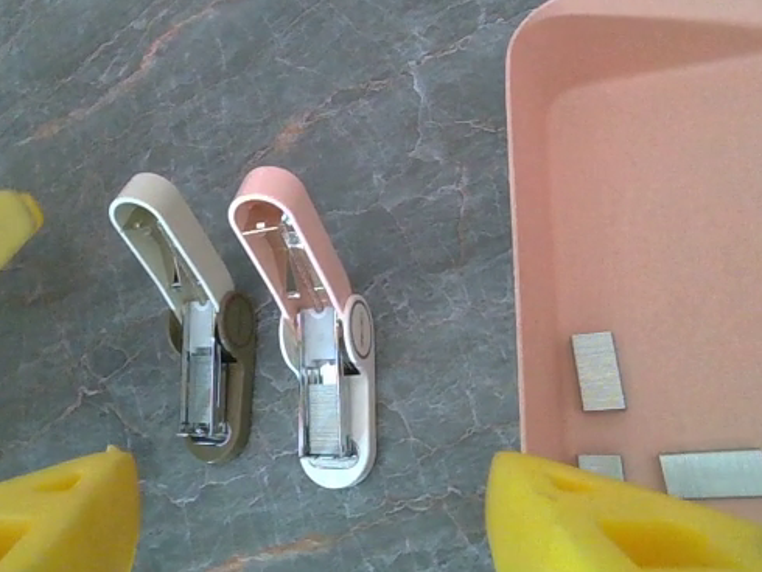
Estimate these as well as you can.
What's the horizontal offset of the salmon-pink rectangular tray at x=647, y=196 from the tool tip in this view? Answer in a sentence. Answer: The TCP must translate sideways to align with the salmon-pink rectangular tray at x=647, y=196, by 11.1 cm right.
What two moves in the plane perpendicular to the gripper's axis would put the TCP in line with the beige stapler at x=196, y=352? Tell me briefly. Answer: You'd move 4.5 cm left and 6.7 cm down.
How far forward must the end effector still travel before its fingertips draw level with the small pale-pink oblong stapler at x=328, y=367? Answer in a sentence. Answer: Looking down the gripper's axis, the fingertips are behind the small pale-pink oblong stapler at x=328, y=367 by 10.7 cm.
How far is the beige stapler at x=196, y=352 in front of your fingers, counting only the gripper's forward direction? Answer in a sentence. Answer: The approach depth from the fingertips to the beige stapler at x=196, y=352 is about 13.0 cm.
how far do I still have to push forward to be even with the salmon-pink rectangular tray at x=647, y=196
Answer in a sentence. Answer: Moving straight along its axis, the tool tip reaches the level of the salmon-pink rectangular tray at x=647, y=196 after 11.9 cm.
